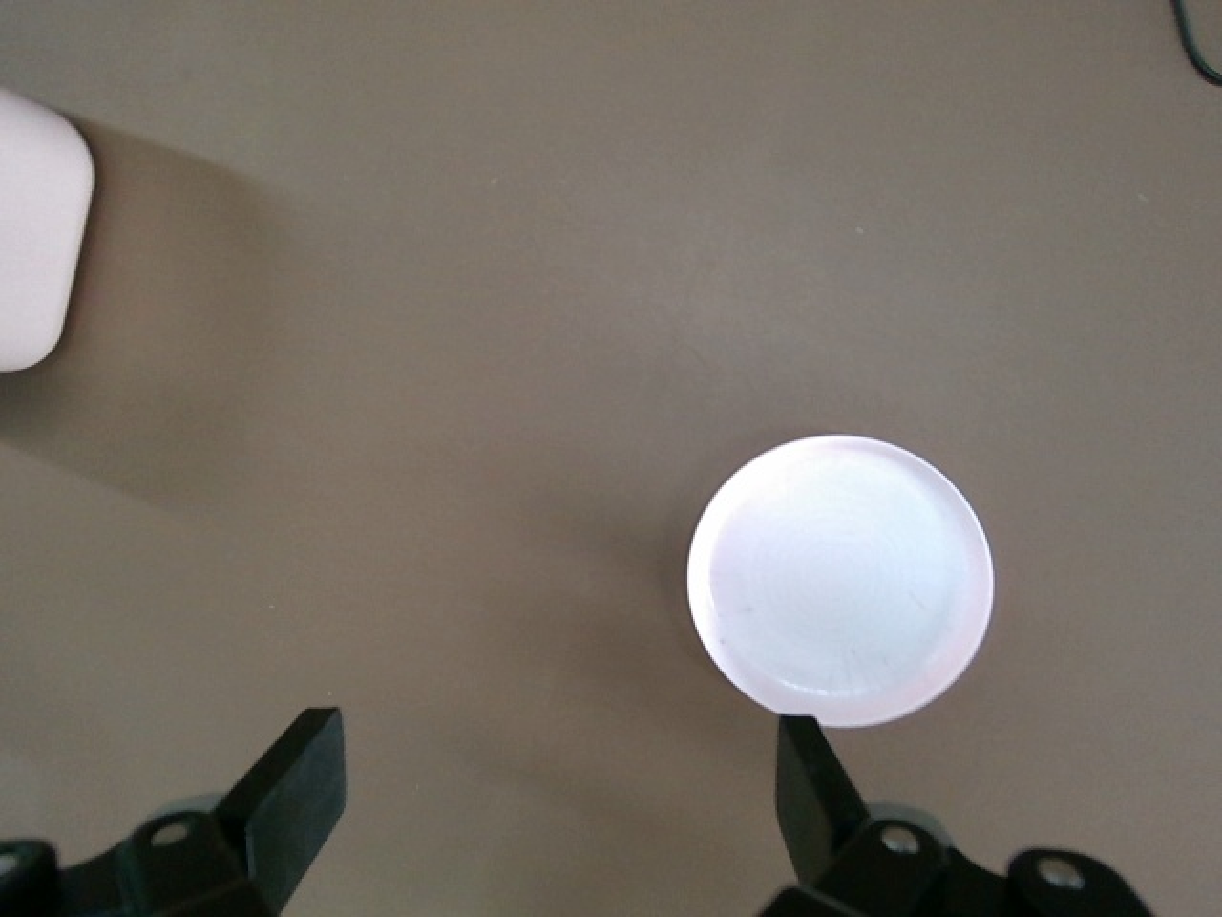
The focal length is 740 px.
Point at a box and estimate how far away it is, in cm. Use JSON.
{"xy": [39, 230], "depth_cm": 49.6}
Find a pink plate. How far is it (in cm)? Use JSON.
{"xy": [839, 579], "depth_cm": 47.4}
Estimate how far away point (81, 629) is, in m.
0.582
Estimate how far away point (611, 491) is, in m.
0.499
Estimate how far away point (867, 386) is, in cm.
46.5
